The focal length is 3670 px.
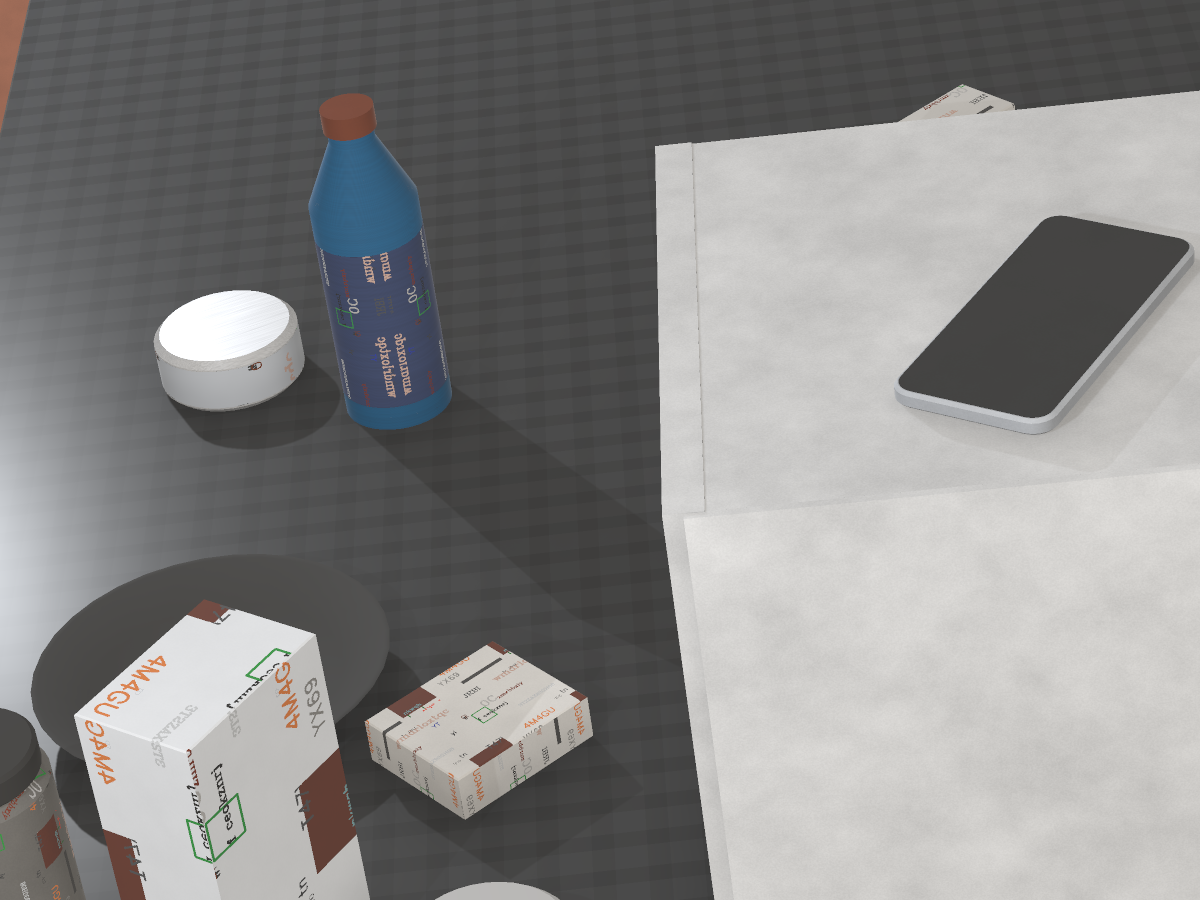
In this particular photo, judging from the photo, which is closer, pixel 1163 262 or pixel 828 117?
pixel 1163 262

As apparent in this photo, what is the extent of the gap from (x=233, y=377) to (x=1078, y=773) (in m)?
0.729

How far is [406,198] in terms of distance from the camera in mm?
2029

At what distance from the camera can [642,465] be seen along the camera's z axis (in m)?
2.032

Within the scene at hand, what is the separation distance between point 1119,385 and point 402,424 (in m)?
0.667

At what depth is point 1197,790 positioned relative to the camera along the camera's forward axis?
5.068 feet

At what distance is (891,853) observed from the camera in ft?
5.133

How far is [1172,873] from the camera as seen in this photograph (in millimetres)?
1570

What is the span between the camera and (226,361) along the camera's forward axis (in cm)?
211.1

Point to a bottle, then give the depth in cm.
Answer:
(376, 274), 203.6 cm

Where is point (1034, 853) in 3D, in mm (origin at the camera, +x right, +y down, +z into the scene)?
(185, 172, 1564)

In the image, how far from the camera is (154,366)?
2182mm

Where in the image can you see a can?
[229, 350]

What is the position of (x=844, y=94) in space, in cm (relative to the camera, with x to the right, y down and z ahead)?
(15.7, -22.8, 235.6)

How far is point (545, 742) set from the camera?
1.813 metres

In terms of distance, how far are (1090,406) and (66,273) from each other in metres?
0.955

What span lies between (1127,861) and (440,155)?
92.8cm

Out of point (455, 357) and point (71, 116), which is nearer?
point (455, 357)

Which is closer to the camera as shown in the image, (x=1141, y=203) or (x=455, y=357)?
(x=1141, y=203)
